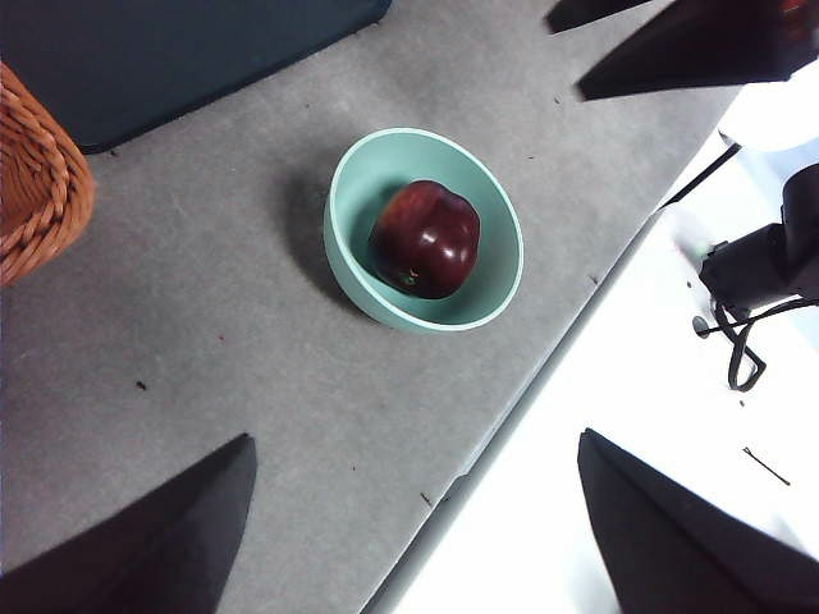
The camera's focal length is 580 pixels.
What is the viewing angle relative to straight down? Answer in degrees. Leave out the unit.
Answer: 33
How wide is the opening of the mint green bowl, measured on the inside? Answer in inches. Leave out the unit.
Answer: 4.5
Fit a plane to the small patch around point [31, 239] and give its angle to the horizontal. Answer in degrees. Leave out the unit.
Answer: 3
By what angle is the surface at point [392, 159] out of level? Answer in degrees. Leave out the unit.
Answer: 67
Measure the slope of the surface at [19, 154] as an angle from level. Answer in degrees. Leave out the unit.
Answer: 63
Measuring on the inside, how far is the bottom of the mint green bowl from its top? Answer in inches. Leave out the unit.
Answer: 2.1
